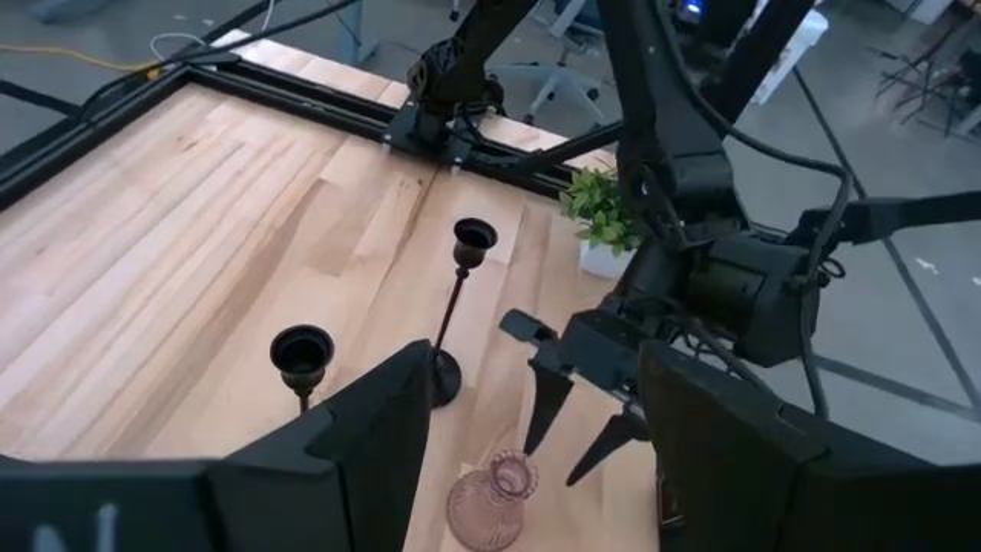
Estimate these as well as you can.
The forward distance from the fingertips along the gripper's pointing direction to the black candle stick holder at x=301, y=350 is 14.9 centimetres.
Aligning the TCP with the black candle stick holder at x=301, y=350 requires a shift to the left.
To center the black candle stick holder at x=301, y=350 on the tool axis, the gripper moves 11.8 centimetres to the left and 7.5 centimetres down.
